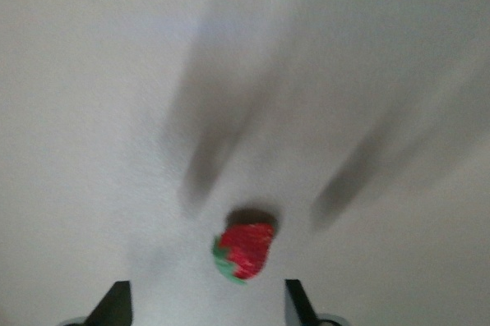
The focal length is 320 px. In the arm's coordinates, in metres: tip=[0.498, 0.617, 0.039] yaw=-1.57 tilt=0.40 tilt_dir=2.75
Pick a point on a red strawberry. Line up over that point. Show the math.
Red strawberry: pixel (240, 250)
Where the gripper would land: (213, 270)
Gap right in the picture ≈ 0.015 m
Gap up in the picture ≈ 0.015 m
Picture right, in the arm's axes = (cos(yaw), sin(yaw)) = (cos(-1.57), sin(-1.57)) = (0.001, -1.000)
Picture up, in the arm's axes = (-sin(yaw), cos(yaw)) = (1.000, 0.001)
Move = gap right · picture right + gap up · picture up = 0.015 · (0.001, -1.000) + 0.015 · (1.000, 0.001) = (0.015, -0.015) m
Target = tip + move = (0.498, 0.617) + (0.015, -0.015) = (0.513, 0.602) m
Length of the move = √(0.015² + (-0.015)²) = 0.021 m
Lined up before moving (within 0.02 m)? 0.021 ≥ 0.02, so no
